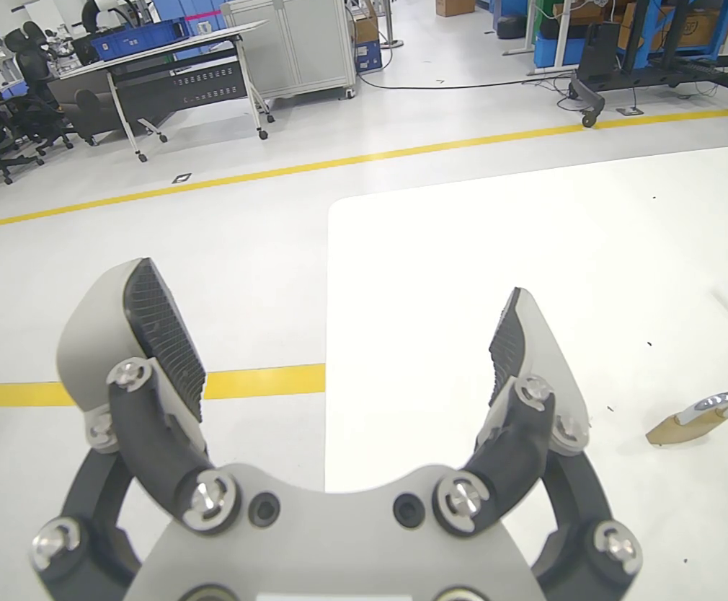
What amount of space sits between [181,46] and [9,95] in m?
2.547

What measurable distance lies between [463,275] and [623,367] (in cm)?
15.9

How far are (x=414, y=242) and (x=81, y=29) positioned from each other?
3608mm

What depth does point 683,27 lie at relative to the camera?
1.796 meters

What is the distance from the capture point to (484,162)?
1876 millimetres

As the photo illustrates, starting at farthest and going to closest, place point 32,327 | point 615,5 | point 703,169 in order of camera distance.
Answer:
point 615,5, point 32,327, point 703,169

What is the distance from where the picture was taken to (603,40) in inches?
72.91

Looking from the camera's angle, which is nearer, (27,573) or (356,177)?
(27,573)

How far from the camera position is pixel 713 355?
288 millimetres

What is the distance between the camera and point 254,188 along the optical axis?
2.001 m

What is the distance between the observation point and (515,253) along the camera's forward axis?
1.276 feet

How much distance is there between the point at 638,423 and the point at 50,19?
444.5cm

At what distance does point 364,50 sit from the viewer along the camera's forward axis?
318.3 centimetres

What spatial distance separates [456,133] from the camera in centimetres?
214.2

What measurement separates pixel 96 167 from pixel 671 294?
3607mm

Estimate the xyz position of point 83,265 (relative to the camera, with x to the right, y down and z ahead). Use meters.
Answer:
(-1.518, -0.180, 1.720)

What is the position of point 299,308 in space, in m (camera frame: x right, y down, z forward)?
(-0.253, 0.030, 1.348)

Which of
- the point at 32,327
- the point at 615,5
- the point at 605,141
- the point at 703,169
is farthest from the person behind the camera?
the point at 615,5

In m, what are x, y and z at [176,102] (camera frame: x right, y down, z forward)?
(-1.436, -1.518, 2.398)

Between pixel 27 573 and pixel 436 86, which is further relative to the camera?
pixel 436 86

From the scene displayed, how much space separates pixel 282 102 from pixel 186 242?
197.3 cm

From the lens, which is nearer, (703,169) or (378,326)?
(378,326)

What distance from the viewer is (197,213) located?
1.904m
